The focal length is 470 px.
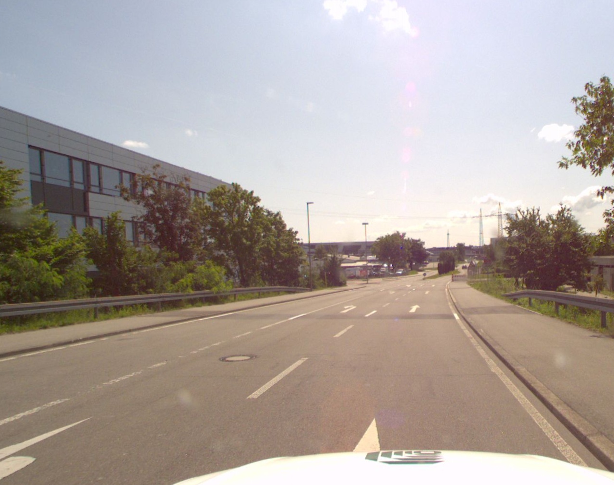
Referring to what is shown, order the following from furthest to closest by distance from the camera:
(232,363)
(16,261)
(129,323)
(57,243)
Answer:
(57,243)
(16,261)
(129,323)
(232,363)

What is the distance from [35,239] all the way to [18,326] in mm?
5277

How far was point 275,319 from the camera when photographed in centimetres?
1717

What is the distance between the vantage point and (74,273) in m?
17.9

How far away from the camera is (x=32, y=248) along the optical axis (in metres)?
18.0

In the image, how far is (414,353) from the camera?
28.5 feet

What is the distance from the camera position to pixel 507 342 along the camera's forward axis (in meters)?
8.80

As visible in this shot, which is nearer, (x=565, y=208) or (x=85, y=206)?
(x=565, y=208)

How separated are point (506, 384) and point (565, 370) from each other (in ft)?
3.24

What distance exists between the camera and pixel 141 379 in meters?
7.61

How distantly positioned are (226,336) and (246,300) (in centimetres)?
1677

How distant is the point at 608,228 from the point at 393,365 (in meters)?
8.82

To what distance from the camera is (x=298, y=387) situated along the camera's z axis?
6468 mm

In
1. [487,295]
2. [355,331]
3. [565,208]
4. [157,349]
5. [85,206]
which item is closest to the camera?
[157,349]

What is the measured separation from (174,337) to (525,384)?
937 cm

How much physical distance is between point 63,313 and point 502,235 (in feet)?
119

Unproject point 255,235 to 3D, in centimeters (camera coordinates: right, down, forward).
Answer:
(-338, -43, 3573)

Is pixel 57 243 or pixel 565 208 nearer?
pixel 57 243

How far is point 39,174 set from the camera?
3721cm

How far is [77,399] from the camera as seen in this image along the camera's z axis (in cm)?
644

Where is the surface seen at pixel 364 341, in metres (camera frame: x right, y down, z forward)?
(1.40, 2.27, 10.58)

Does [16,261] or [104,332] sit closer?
[104,332]

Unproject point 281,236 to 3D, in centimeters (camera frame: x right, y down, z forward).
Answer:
(-179, -46, 4178)
